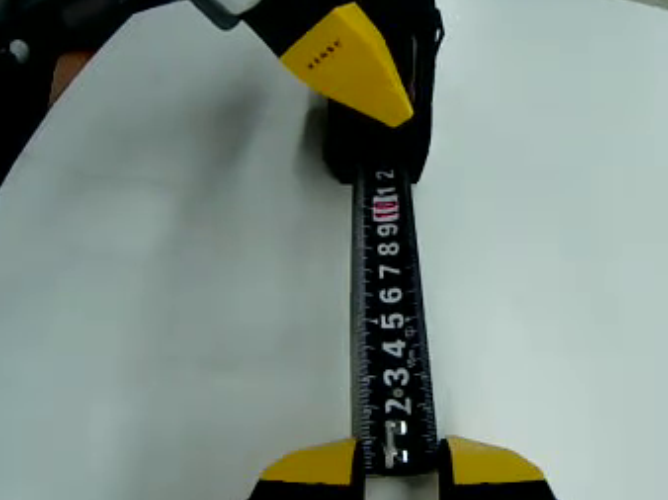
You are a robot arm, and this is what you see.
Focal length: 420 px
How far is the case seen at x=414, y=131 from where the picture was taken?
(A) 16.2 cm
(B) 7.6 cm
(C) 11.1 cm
(A) 16.2 cm
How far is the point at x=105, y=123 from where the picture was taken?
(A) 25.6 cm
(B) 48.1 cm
(A) 25.6 cm
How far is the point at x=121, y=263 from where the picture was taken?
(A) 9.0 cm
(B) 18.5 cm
(B) 18.5 cm
